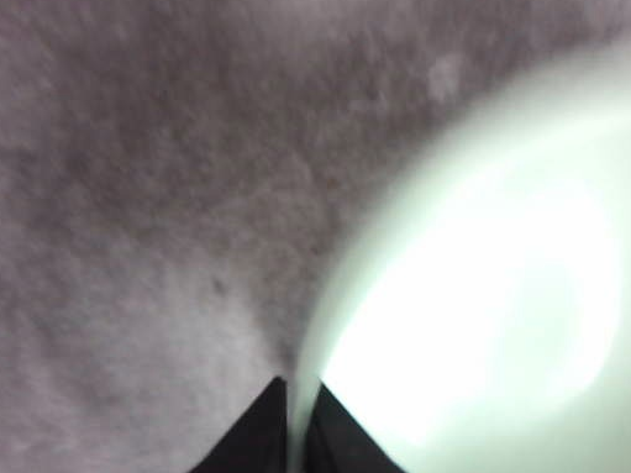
The spot at (252, 211) and the green bowl at (473, 320) are 6.7 cm apart.
In this image, the depth of the spot at (543, 466) is roughly 15.1 cm.
The green bowl at (473, 320) sits 15.3 cm from the camera.
The distance from the camera to the spot at (1, 314) is 14.2 cm.
From the lens, the spot at (482, 222) is about 14.7 cm away.
The spot at (252, 211) lies at roughly 15.3 cm from the camera.
The spot at (273, 38) is at a depth of 14.9 cm.
